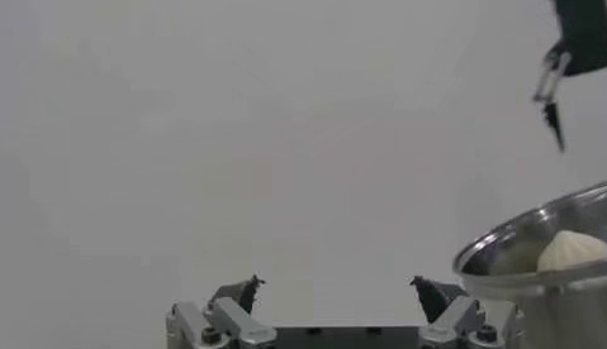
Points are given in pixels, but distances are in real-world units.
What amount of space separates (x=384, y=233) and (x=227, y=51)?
15.31 inches

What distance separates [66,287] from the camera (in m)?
0.65

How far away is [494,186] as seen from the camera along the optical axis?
70.1cm

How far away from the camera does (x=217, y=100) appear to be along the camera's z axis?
671 millimetres

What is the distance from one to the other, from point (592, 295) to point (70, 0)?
2.511 feet

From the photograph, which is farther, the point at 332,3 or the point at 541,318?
the point at 332,3

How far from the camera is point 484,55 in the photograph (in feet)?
2.33

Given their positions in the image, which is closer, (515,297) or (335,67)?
(515,297)

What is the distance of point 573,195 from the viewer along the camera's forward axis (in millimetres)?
481

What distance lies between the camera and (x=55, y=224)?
2.146 feet

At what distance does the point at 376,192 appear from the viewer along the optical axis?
0.69 m

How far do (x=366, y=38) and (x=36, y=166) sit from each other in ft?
1.84

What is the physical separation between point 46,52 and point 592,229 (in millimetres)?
797

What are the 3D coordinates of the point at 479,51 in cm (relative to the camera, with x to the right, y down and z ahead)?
(30.0, -21.0, 70.7)

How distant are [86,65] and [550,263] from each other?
692 mm

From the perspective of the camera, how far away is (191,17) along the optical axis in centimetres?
67.1

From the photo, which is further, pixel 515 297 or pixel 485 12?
pixel 485 12

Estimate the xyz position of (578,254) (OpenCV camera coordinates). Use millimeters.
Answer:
(271, 79, 398)

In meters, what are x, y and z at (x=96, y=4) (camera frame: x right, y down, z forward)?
(-0.322, -0.265, 0.664)

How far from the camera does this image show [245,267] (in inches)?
26.29

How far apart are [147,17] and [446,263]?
0.63 meters
